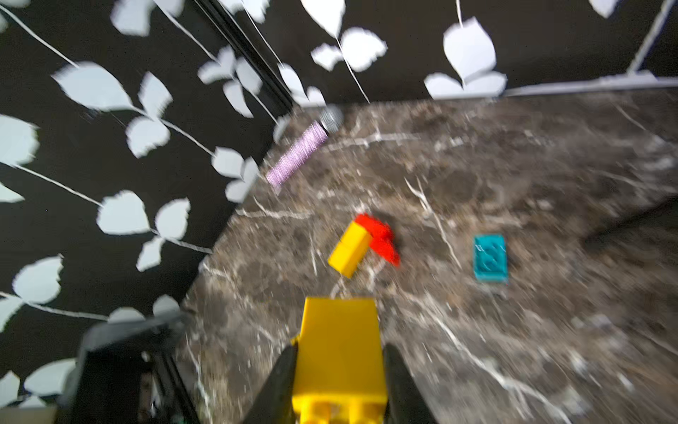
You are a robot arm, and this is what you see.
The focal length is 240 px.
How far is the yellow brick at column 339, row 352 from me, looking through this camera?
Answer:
It's about 8.7 centimetres away.
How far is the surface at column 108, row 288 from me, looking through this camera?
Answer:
It's about 56.7 centimetres away.
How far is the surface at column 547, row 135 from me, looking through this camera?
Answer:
It's about 32.5 centimetres away.
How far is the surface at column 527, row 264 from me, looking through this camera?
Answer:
It's about 28.2 centimetres away.
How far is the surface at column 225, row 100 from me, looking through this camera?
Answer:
It's about 64.7 centimetres away.
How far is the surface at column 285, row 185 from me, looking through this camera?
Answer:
It's about 59.3 centimetres away.
